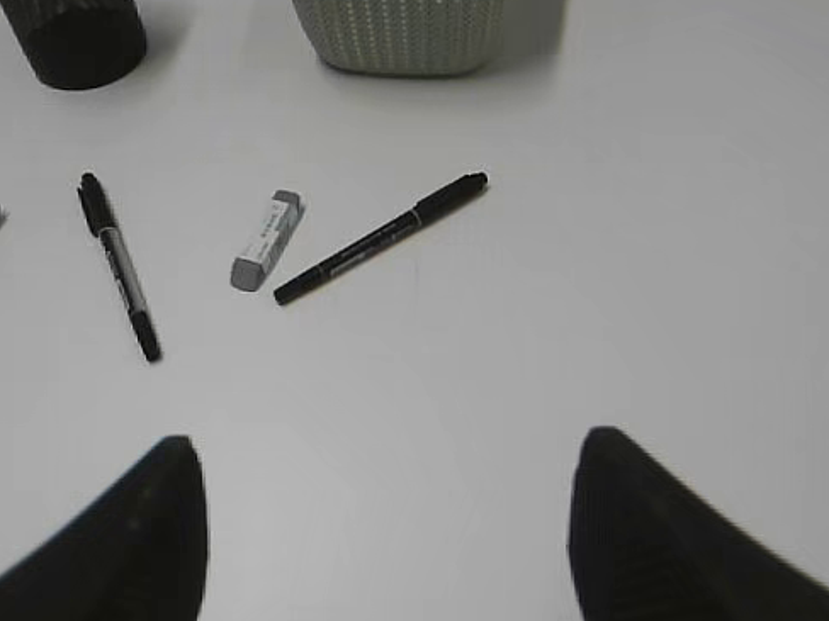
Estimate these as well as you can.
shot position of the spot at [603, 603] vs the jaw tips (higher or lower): lower
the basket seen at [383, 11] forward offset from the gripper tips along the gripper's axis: 0.41 metres
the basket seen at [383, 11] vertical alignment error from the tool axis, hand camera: up by 0.04 metres
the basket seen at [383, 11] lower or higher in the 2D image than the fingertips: higher
